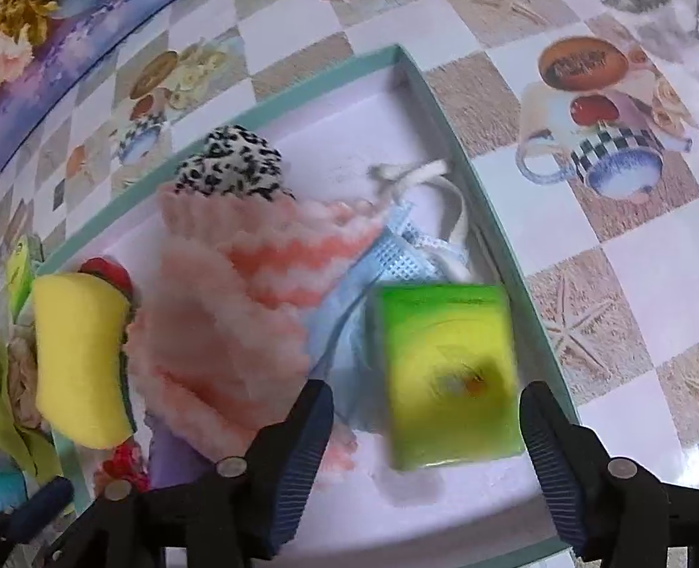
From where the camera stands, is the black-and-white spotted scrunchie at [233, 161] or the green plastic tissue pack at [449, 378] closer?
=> green plastic tissue pack
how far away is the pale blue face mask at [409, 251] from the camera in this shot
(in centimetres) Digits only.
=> 15.5
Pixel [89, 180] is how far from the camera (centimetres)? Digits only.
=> 28.1
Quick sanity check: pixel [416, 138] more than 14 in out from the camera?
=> no
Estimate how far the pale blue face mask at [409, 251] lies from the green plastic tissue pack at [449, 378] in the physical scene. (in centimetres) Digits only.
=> 5.2
